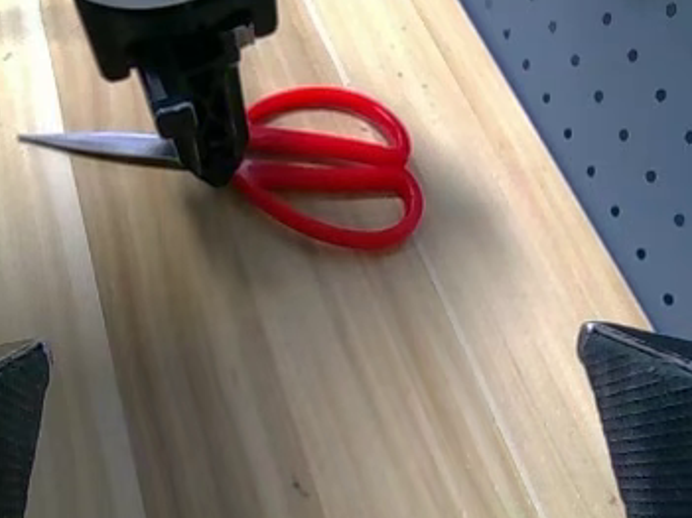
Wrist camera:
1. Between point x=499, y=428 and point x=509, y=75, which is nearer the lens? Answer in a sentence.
The nearer one is point x=499, y=428.
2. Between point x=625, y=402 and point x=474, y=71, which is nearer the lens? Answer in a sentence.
The nearer one is point x=625, y=402.
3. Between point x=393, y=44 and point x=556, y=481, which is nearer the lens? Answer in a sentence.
The nearer one is point x=556, y=481.
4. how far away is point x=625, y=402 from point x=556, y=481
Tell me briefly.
approx 8.3 in
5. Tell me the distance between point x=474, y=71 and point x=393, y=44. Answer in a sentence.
It comes to 1.8 in.
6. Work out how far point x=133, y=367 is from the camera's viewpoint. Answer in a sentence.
It's roughly 10.2 in from the lens.
